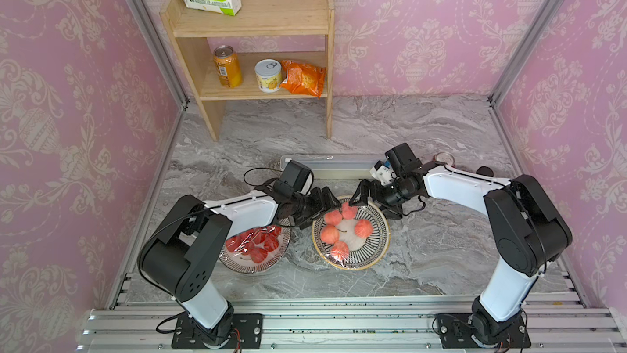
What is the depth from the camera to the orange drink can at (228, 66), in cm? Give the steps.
Real span ~ 11.9 cm
Opposite edges: (225, 45), (231, 88)
Span in the image = sqrt((231 - 225)**2 + (88 - 45)**2) = 43 px
Focal length ~ 330 px
Distance = focal length * real span / span in the image = 330 * 11.9 / 43 = 91.3 cm
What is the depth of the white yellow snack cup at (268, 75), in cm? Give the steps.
Real span ~ 9.9 cm
Opposite edges: (268, 58), (268, 92)
Span in the image = 92 - 58 = 34 px
Distance = focal length * real span / span in the image = 330 * 9.9 / 34 = 96.1 cm
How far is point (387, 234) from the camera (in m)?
0.867
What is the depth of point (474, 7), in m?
0.976
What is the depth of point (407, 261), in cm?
85.4
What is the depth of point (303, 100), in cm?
121.8
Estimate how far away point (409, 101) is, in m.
1.234
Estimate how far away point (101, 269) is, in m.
0.822
